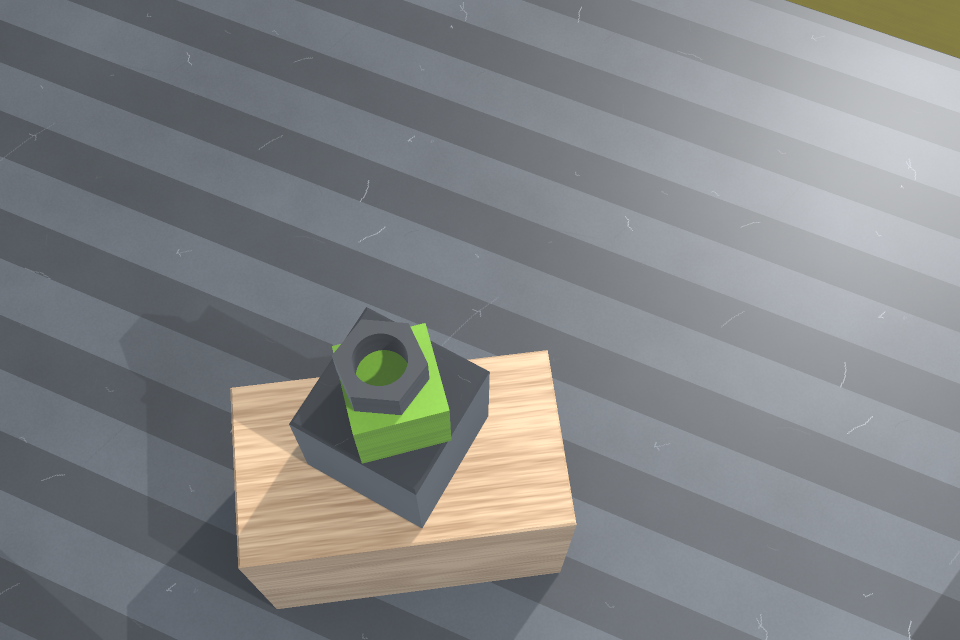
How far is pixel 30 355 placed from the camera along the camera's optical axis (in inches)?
16.20

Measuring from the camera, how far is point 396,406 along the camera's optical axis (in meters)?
0.261

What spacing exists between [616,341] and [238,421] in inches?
5.83

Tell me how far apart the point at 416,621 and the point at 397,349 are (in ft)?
0.456

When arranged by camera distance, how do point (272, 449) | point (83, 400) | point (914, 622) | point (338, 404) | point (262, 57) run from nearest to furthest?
point (338, 404) → point (272, 449) → point (914, 622) → point (83, 400) → point (262, 57)

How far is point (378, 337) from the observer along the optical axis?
0.266 m

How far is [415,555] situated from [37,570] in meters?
0.140

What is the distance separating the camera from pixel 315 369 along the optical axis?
410mm

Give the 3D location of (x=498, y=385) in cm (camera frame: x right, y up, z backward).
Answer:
(0.5, -1.9, -33.5)

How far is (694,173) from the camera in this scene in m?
0.443

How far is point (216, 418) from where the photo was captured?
0.402 meters

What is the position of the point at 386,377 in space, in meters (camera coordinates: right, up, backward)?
(-0.022, -0.014, -0.270)

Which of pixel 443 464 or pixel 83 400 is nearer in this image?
pixel 443 464

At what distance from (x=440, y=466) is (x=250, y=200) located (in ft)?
0.596

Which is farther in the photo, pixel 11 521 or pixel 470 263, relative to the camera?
pixel 470 263

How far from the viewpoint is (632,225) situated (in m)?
0.434

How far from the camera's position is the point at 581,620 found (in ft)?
1.229
